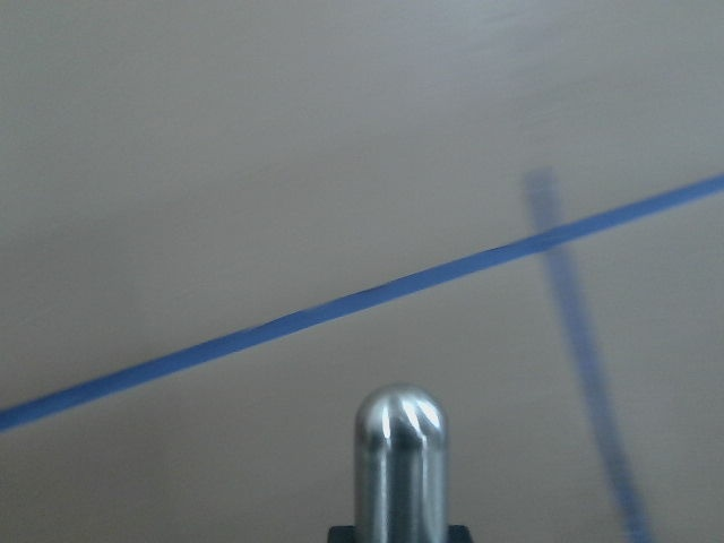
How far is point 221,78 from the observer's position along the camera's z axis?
283 mm

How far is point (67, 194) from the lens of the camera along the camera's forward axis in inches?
10.56

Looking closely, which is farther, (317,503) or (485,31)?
(485,31)

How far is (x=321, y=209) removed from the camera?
28.5 centimetres

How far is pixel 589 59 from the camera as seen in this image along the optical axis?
0.311 meters

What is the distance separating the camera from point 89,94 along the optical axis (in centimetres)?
27.3

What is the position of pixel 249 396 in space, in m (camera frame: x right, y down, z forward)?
(-0.058, 0.063, 0.271)

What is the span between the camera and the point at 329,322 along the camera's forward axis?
0.280 m

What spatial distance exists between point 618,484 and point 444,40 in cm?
26.9

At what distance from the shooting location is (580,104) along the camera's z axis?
1.012 feet

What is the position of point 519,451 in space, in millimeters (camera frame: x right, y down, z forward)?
(86, 97, 287)

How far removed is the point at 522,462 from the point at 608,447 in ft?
0.168

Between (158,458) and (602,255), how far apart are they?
265 millimetres

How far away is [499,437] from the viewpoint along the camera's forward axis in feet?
0.941

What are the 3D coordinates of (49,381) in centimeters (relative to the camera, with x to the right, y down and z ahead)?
(-15.5, 5.3, 26.0)

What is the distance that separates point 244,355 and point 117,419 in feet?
0.227

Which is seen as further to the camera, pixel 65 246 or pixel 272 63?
pixel 272 63

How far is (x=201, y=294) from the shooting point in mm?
273

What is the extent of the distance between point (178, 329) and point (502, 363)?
17.4 centimetres

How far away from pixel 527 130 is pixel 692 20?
0.438ft
